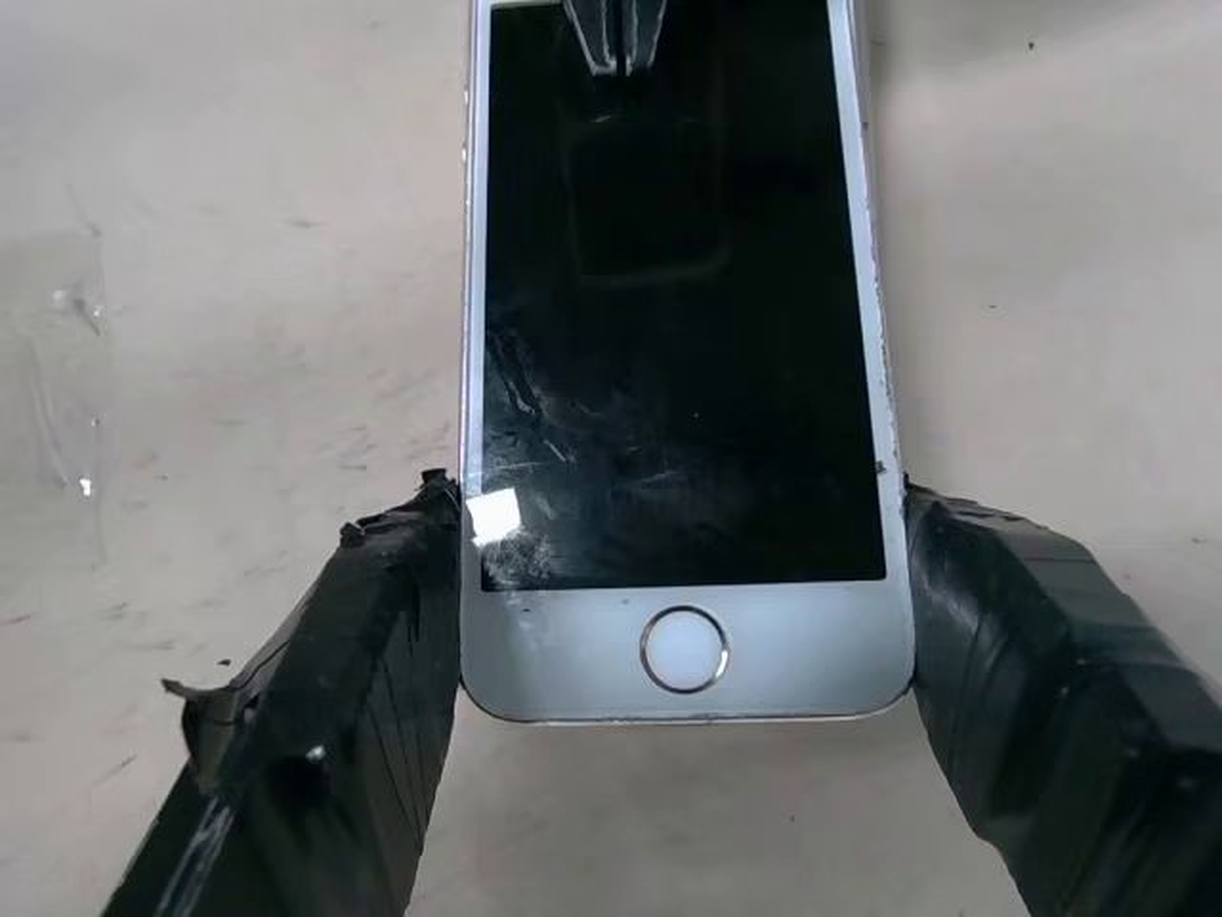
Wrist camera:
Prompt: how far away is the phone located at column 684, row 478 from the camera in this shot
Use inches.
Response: 3.7 inches.

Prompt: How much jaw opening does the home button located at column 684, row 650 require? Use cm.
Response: 1.0 centimetres.

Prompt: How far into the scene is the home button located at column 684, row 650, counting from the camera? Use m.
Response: 0.090 metres.

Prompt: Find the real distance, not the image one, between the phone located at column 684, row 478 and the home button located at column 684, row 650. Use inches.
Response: 0.8 inches.

